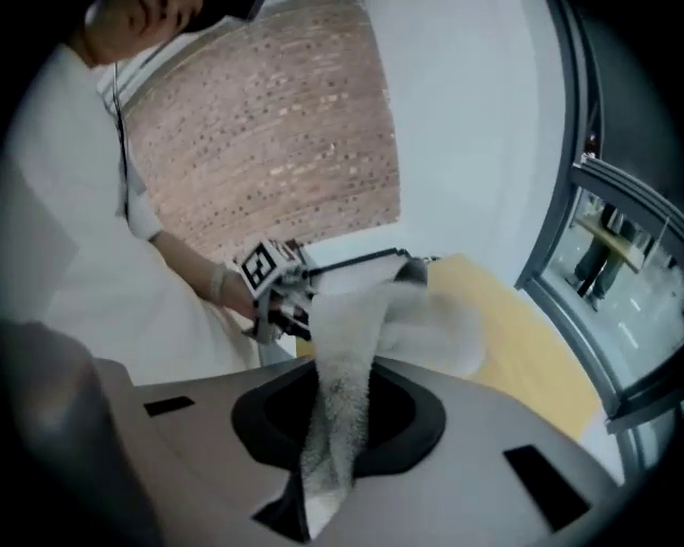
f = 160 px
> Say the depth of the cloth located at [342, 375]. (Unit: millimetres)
It's 84 mm away.
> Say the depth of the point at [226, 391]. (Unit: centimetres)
Approximately 5.3 cm.
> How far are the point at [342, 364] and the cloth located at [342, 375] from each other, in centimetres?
Somewhere around 0.6 cm.
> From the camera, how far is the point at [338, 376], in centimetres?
About 8.4 cm from the camera.
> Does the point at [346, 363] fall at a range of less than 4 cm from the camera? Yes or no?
No.
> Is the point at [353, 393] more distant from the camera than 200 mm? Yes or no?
No.
